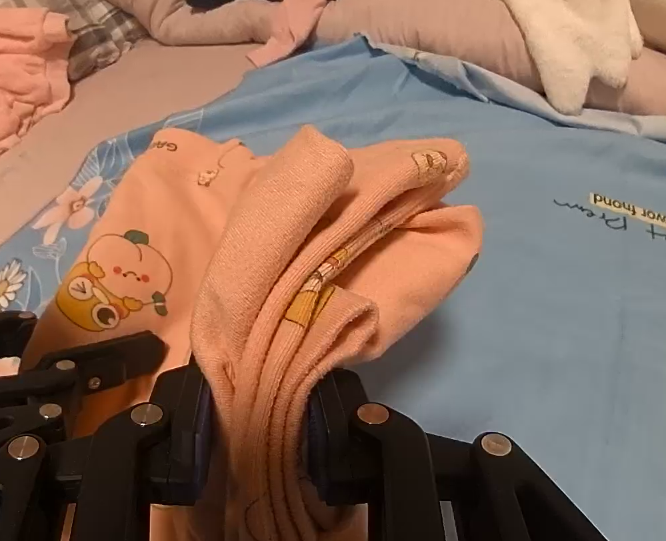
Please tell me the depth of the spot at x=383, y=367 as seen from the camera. approximately 0.214 m
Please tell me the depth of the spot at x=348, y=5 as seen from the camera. approximately 0.464 m
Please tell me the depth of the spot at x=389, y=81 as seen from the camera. approximately 0.405 m
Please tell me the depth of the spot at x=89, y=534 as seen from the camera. approximately 0.044 m
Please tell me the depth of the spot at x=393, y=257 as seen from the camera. approximately 0.111 m
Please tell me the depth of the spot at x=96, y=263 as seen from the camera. approximately 0.150 m
